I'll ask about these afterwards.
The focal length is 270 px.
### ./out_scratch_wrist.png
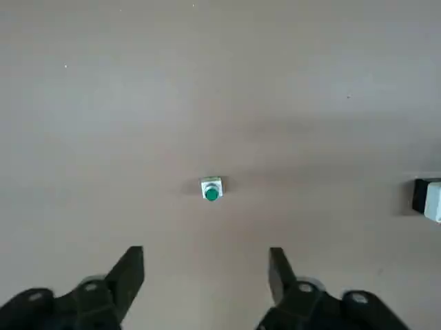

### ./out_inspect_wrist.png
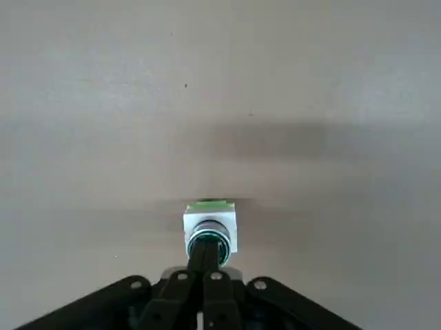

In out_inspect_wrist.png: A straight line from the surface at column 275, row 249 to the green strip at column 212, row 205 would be 0.076 m long.
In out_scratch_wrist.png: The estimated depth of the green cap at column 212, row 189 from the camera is 0.488 m.
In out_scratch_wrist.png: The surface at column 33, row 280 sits 0.580 m from the camera.
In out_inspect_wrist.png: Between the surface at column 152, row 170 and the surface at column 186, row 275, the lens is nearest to the surface at column 186, row 275.
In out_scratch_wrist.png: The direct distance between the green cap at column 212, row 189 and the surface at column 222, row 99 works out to 0.174 m.
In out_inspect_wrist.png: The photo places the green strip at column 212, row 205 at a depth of 0.214 m.
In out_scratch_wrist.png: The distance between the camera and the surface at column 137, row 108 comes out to 0.509 m.
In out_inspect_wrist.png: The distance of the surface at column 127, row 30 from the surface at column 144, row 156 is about 0.098 m.
